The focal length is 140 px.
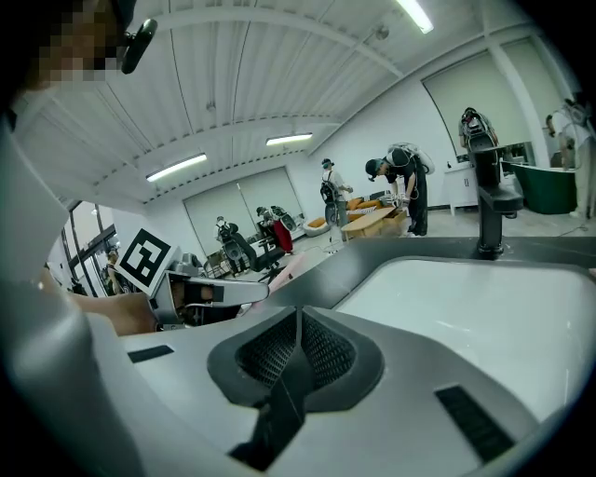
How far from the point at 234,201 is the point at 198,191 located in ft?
3.59

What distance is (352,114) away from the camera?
263.7 centimetres

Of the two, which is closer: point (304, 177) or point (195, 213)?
point (195, 213)

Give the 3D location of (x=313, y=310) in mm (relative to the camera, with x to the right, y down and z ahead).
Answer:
(11, 51, 94)

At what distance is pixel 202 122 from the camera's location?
164.3 centimetres

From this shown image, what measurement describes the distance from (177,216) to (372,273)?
4.73 meters

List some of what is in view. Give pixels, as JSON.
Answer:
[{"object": "basin", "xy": [483, 307]}, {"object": "black faucet", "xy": [489, 200]}]

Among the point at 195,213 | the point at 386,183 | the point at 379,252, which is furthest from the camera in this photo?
the point at 195,213

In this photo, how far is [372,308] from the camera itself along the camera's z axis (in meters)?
0.20

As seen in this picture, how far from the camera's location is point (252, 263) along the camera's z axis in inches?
85.07

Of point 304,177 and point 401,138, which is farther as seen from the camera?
point 304,177

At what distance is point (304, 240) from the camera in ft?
12.95

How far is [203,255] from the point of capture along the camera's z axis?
366.3cm

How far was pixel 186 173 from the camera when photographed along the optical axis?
2.85 meters

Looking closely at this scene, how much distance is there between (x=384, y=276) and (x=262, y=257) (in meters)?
2.10

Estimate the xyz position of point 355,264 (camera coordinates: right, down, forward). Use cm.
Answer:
(15.1, 6.7, 35.5)

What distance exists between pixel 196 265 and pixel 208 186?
4491 mm

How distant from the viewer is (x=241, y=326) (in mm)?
69
